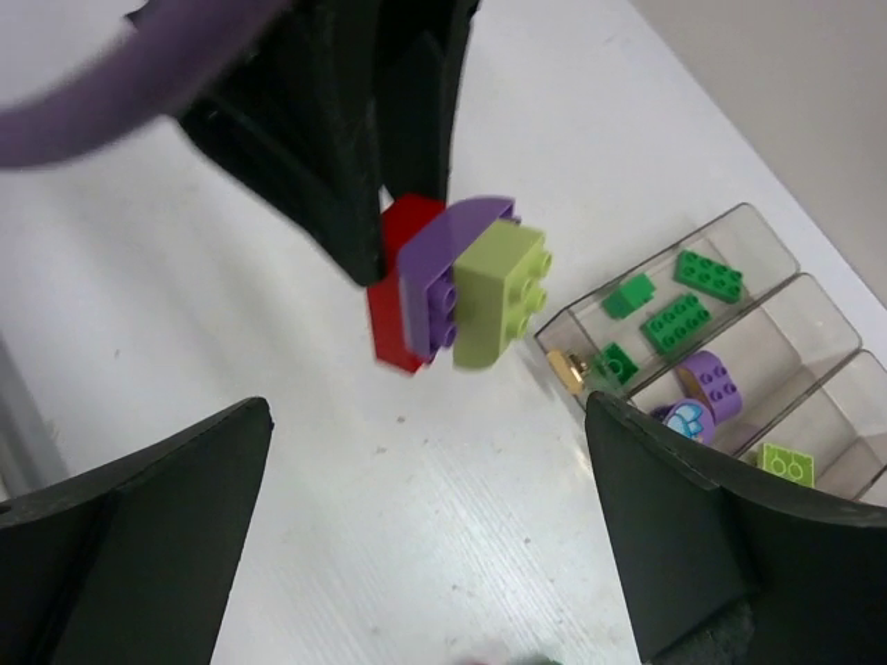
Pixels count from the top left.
<question>If I drag the green brick at column 685, row 317 straight away from the chunky red lego at column 408, row 215, which way does it move in the image, right or left?</question>
<answer>right</answer>
<question>If image x increased to the left instead, would the x of the purple brick at column 426, row 259 minus the x of the green brick at column 685, row 317 be negative or positive?</question>
<answer>positive</answer>
